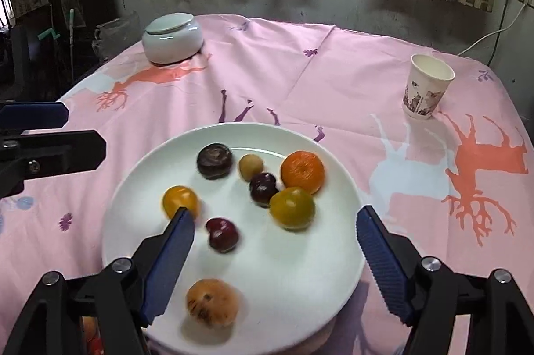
Query: If the round dark fruit @ (213, 157) tows the paper cup behind it, which way is the pair heading in the image, left or right?
Result: left
Query: In image pixels, stepping by dx = x of the paper cup minus x of the dark red fruit @ (223, 231) moves you which way, left or right?
Result: right
Query: False or true: the paper cup is not smaller than the dark red fruit @ (223, 231) in real life?
Result: true
Query: Would a computed width ratio of the paper cup over the dark red fruit @ (223, 231) above one be a mistake?
Result: no
